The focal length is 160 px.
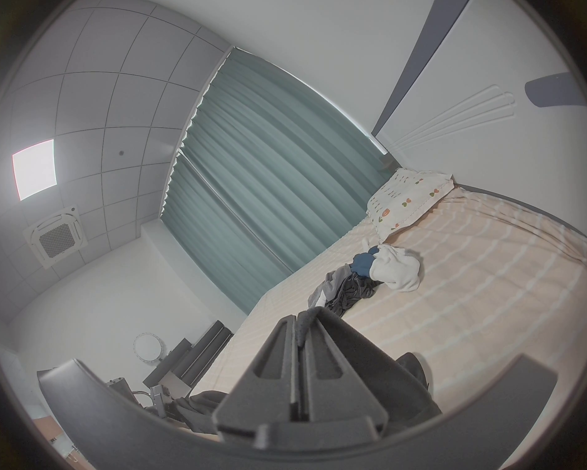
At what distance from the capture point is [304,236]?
190.7cm

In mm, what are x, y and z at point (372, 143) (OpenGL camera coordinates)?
(755, 861, -1310)

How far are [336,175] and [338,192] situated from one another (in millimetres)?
175

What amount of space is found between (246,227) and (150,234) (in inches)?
87.63

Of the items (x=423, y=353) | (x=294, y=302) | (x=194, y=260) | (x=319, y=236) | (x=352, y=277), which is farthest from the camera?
(x=194, y=260)

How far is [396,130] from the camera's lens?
2.001 ft

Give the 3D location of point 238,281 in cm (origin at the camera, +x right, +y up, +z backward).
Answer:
(-94.0, -80.2, -263.9)

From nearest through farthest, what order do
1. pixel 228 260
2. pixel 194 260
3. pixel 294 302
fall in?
pixel 294 302
pixel 228 260
pixel 194 260

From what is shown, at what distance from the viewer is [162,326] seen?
6.791ft

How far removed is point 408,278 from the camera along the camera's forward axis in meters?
0.392

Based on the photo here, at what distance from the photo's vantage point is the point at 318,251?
1918mm

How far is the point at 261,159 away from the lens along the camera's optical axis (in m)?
1.709

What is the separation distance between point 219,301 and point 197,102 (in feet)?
10.890

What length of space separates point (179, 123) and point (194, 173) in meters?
0.785

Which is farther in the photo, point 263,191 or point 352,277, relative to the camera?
point 263,191

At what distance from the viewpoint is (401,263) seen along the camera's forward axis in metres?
0.426

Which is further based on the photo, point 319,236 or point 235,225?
point 235,225

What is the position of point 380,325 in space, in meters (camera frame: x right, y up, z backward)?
(0.247, -0.258, -0.388)

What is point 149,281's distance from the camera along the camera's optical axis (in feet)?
7.651

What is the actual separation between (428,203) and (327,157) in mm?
1167

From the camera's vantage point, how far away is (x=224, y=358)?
104.8 centimetres

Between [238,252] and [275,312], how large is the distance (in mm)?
1435

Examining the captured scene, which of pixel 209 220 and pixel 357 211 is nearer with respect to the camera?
pixel 357 211
